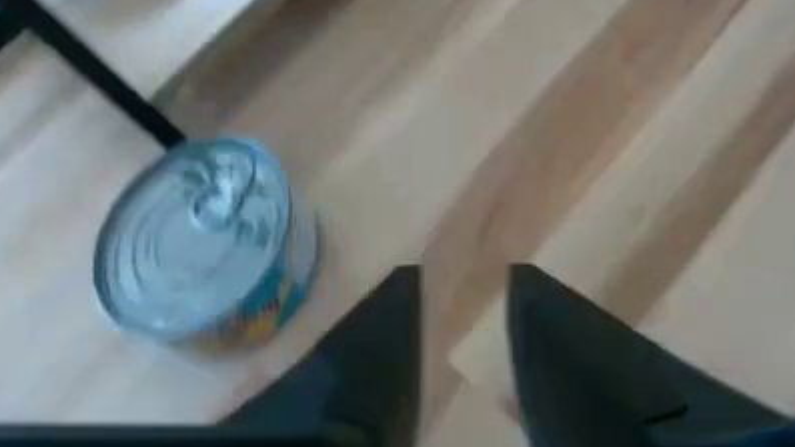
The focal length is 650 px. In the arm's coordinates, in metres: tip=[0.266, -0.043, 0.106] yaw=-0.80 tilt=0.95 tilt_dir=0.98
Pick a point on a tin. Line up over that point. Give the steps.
Tin: pixel (205, 259)
Where the gripper would land: (551, 441)
Gap right in the picture ~ -0.118 m
Gap up in the picture ~ 0.065 m
Picture right, in the arm's axes = (cos(yaw), sin(yaw)) = (cos(-0.80), sin(-0.80)) = (0.697, -0.717)
Picture up, in the arm's axes = (-sin(yaw), cos(yaw)) = (0.717, 0.697)
Move = gap right * picture right + gap up * picture up = -0.118 * (0.697, -0.717) + 0.065 * (0.717, 0.697) = (-0.036, 0.130) m
Target = tip + move = (0.266, -0.043) + (-0.036, 0.130) = (0.230, 0.087) m
Distance to move = sqrt((-0.036)**2 + 0.130**2) = 0.135 m
Lined up before moving (within 0.02 m)? 0.135 >= 0.02, so no
